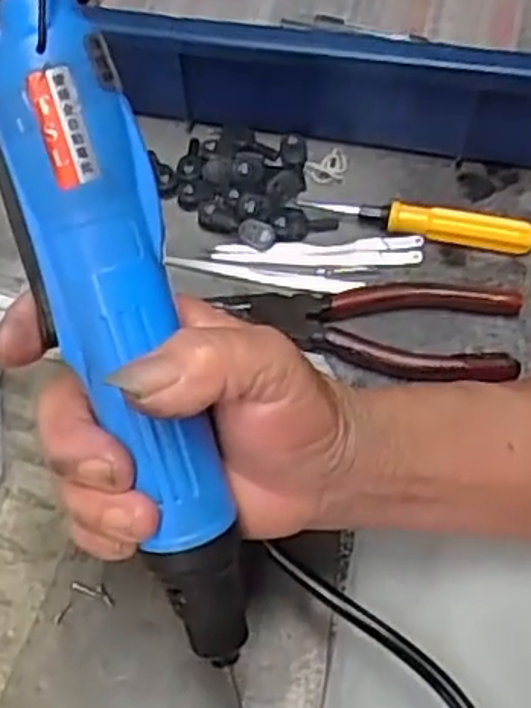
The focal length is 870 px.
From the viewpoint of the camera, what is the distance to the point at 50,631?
0.342 m

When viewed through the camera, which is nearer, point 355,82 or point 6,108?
point 6,108

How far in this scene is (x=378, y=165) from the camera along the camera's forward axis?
1.524 feet

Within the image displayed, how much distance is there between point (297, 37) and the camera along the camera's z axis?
0.410 m

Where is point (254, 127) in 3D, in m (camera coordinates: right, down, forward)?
(-0.006, -0.123, 0.473)

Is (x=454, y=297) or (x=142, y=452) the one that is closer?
(x=142, y=452)

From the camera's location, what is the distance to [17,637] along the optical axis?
1.125 ft

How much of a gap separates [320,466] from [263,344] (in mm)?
46

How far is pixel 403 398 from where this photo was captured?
303 mm

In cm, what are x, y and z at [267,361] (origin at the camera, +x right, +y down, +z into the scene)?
(0.0, 0.2, 25.1)

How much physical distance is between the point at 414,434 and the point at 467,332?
0.127m

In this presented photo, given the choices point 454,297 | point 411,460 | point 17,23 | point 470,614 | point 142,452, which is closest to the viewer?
point 17,23

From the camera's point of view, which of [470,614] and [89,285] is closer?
[89,285]

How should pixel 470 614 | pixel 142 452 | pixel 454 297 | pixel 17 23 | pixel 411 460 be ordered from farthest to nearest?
pixel 454 297, pixel 470 614, pixel 411 460, pixel 142 452, pixel 17 23

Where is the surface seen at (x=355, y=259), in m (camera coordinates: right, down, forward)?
(0.044, -0.046, 0.433)

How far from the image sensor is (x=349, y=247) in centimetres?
43.6

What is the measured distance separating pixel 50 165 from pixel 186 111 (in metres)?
0.265

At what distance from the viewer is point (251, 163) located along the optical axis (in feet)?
1.497

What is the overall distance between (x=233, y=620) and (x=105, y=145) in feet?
0.508

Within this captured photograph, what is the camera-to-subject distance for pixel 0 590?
13.88 inches

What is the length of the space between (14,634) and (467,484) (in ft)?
0.611

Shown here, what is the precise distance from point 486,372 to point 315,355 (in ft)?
0.245

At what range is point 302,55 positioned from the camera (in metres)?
0.412
